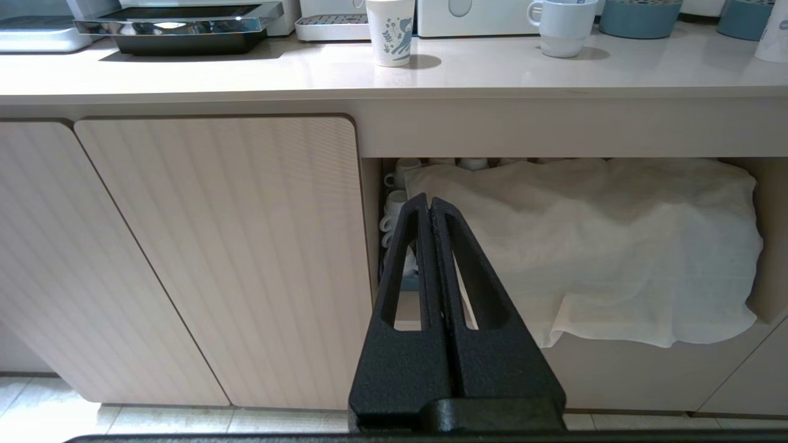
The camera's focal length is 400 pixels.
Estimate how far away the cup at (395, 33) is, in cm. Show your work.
Physical span ~ 5.9 cm
Edges: (370, 33), (411, 33)
Span in pixels = 411 - 370 = 41 px
Depth = focal length * physical span / span in pixels = 400 * 5.9 / 41 = 57.6 cm
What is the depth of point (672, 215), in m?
0.766
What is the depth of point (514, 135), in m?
0.565
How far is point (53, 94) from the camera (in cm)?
55.1
